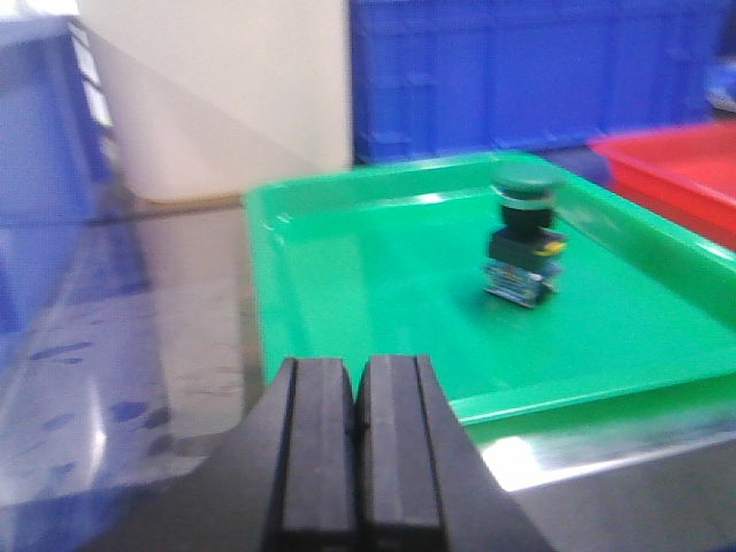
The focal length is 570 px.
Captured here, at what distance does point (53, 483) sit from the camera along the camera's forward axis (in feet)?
0.754

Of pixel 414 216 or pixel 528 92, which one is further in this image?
pixel 528 92

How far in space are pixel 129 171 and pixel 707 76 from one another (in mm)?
622

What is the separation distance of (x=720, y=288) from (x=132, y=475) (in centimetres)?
30.3

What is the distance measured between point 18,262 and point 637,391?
33.1 cm

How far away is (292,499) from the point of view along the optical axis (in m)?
0.075

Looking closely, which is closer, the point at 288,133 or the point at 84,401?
the point at 84,401

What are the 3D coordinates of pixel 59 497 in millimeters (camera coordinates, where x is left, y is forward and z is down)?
(114, 223, 96)

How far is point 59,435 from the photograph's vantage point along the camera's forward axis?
0.838 ft

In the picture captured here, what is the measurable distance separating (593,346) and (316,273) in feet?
0.585

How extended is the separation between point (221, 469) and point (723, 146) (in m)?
0.619

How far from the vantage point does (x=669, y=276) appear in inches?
13.25

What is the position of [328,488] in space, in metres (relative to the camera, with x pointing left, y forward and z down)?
(0.003, 0.077, 0.032)

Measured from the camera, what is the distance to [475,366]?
281mm

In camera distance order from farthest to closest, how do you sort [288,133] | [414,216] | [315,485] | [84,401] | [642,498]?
[288,133]
[414,216]
[84,401]
[642,498]
[315,485]

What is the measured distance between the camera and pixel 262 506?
0.070 meters

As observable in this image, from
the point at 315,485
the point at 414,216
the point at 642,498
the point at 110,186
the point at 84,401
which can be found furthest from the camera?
the point at 110,186

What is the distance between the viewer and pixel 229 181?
1.773 ft

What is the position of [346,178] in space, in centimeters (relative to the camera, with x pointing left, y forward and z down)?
(0.5, 48.8, -6.3)

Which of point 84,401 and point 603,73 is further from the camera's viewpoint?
point 603,73

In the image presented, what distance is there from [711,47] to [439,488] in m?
0.710

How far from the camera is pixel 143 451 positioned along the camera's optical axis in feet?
0.798

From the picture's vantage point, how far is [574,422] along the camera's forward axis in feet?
0.720
